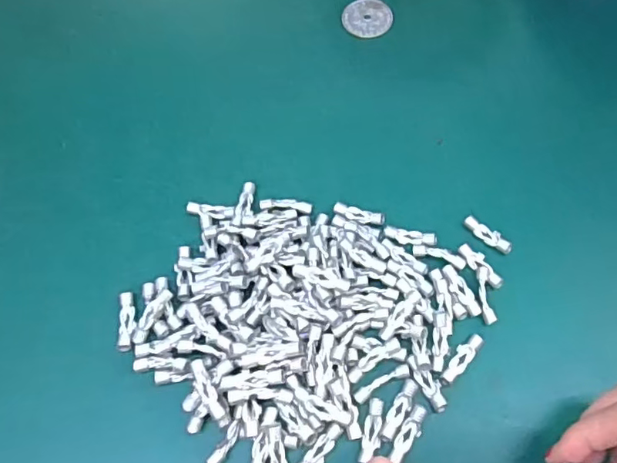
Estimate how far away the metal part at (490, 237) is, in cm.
36.9
